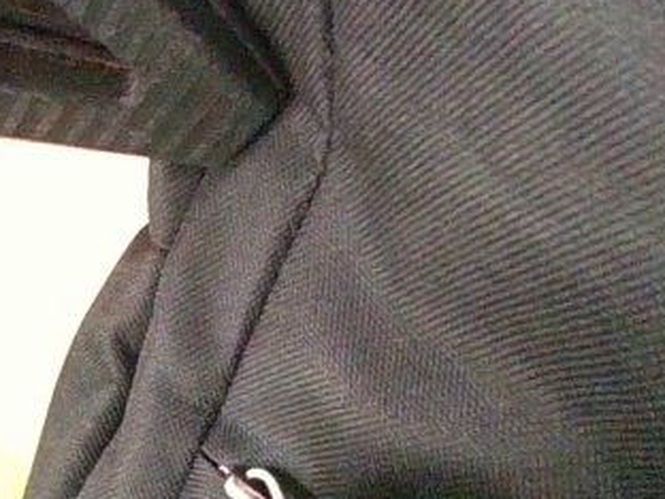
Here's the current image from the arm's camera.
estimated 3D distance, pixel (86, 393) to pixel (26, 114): 43 mm
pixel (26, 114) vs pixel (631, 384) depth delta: 22 mm
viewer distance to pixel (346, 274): 97 mm
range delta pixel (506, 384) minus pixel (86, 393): -35 mm
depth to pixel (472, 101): 79 mm
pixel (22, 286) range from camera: 225 mm
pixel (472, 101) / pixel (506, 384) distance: 28 mm
